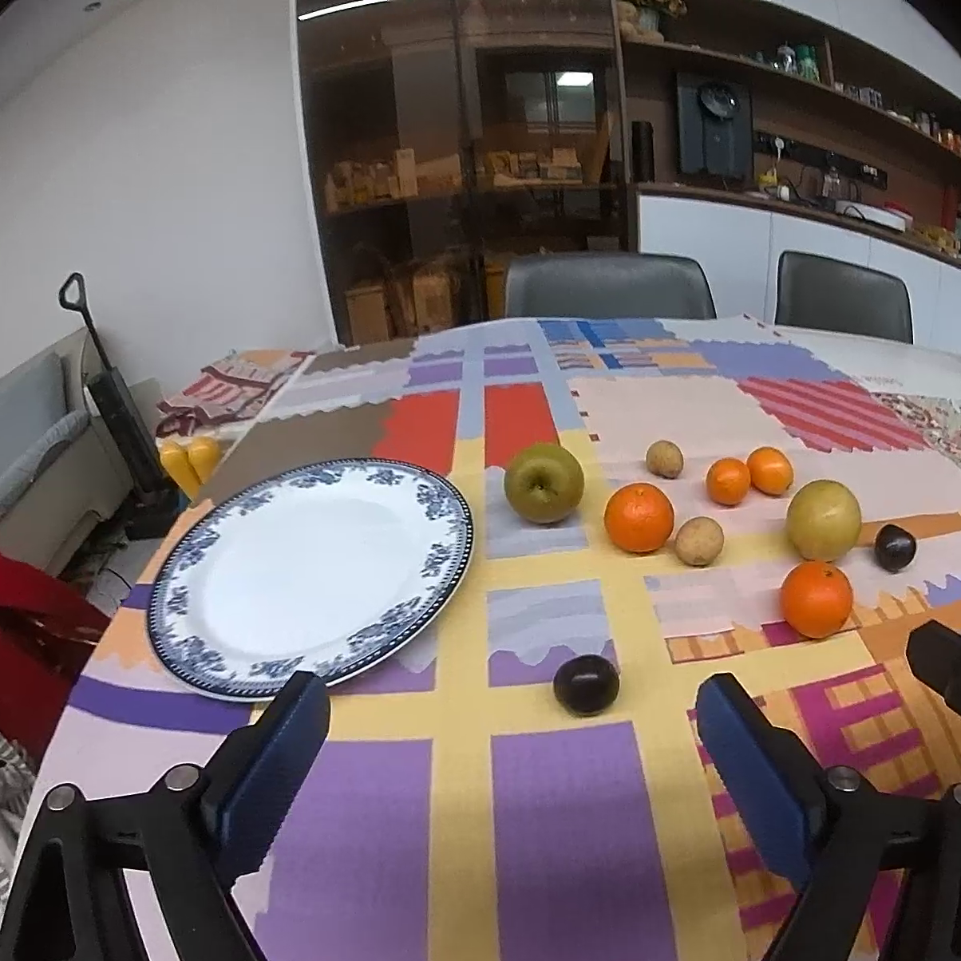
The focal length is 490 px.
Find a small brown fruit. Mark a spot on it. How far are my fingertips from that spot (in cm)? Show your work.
Where the fingertips would meet: at (511, 671), depth ≈ 13.1 cm
Small brown fruit: at (698, 545), depth ≈ 25.6 cm
Forward = object depth - fingertip depth = 25.6 - 13.1 = 12.5 cm
Right of the fingertips ≈ 10.2 cm
Down from the fingertips ≈ -3.3 cm
Distance = sqrt(forward^2 + right^2 + down^2) = sqrt(12.5^2 + 10.2^2 + (-3.3)^2) = 16.5 cm
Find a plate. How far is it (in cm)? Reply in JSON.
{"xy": [329, 563], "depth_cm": 28.5}
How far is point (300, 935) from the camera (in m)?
0.126
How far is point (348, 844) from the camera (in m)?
0.158
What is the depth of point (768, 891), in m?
0.129
